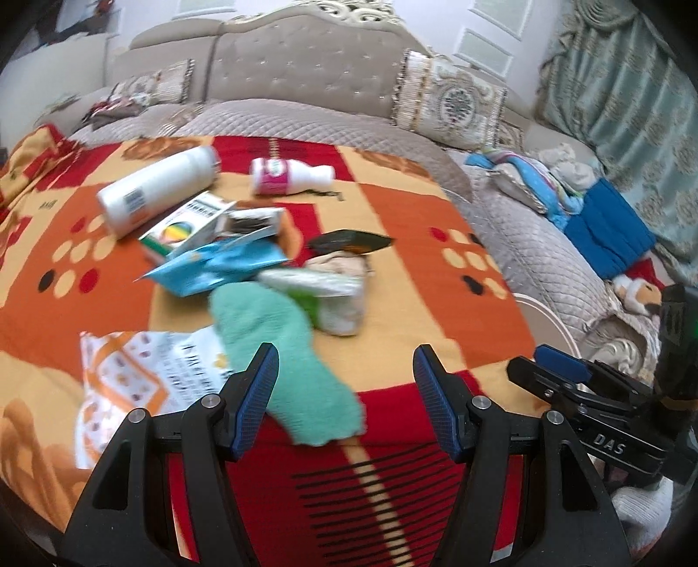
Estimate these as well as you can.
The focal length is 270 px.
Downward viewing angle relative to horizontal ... 46°
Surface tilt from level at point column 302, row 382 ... 12°
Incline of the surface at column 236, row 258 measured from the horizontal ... 19°
